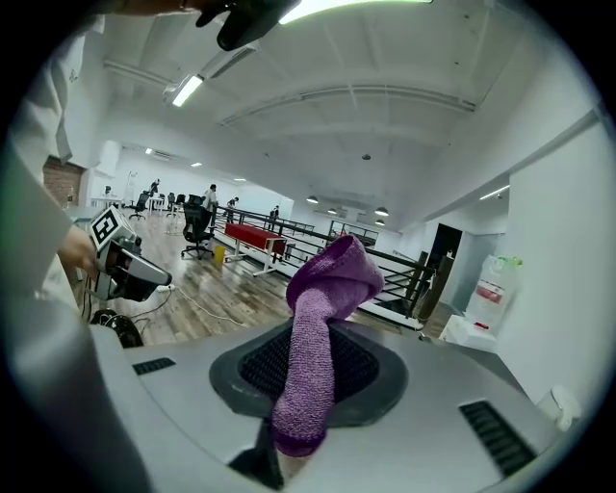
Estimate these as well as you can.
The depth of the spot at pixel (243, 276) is 2.36 metres.
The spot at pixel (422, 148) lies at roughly 2.32 metres from the camera.
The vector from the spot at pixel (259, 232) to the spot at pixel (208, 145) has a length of 3.32 metres.
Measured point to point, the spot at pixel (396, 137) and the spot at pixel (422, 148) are 0.64 metres apart.
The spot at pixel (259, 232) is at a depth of 2.50 metres.
